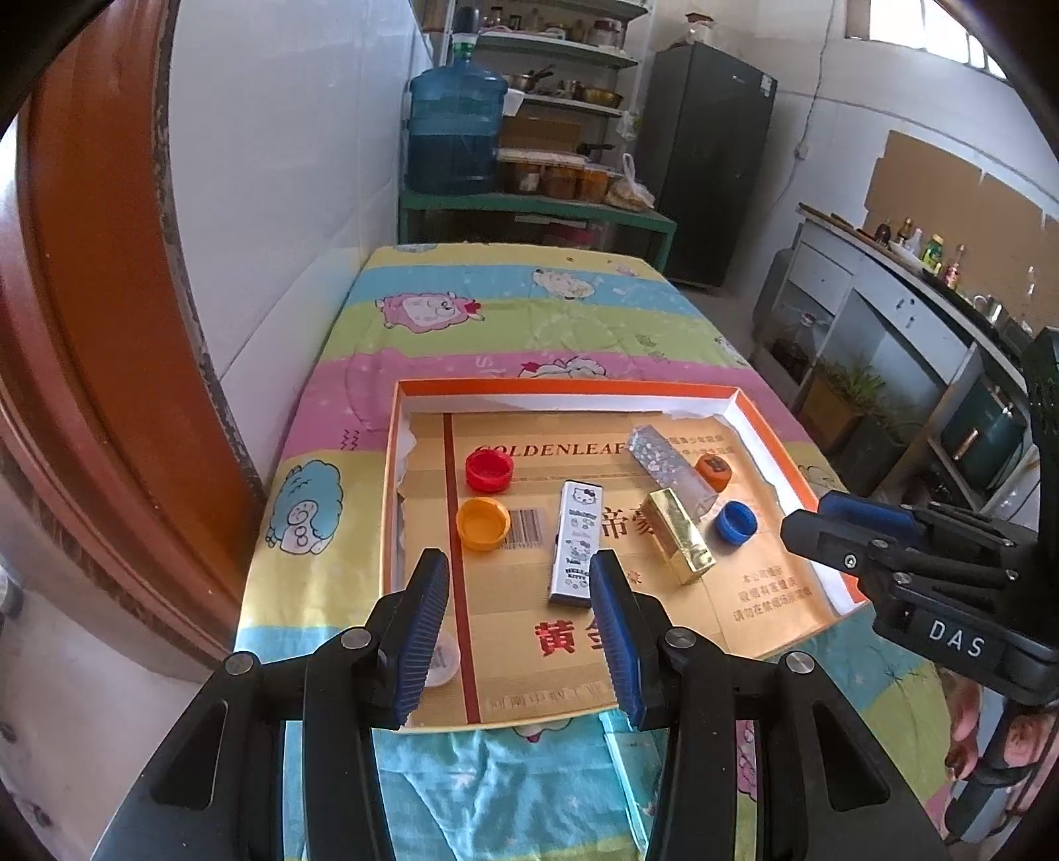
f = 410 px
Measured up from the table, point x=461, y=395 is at 2.0 centimetres.
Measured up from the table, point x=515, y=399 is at 1.6 centimetres.
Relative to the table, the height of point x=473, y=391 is 2.3 centimetres.
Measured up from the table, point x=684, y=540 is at 1.9 centimetres.
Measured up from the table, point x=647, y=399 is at 1.7 centimetres.
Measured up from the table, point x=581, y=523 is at 1.7 centimetres.
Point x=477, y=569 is 0.0 centimetres above the table.
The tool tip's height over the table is 9.0 centimetres.
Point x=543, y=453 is 0.0 centimetres above the table.
